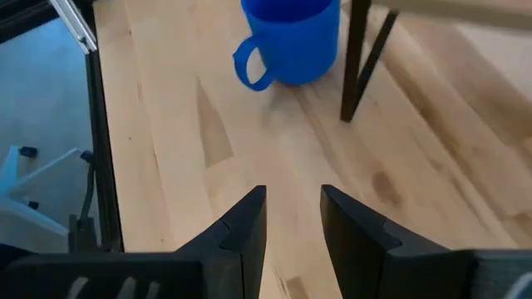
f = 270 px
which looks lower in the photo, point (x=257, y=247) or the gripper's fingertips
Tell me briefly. In the photo, point (x=257, y=247) appears lower than the gripper's fingertips.
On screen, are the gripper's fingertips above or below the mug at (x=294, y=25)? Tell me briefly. The gripper's fingertips appear below the mug at (x=294, y=25) in the shot.
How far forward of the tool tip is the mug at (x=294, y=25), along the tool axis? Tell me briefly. Approx. 0.140 m.
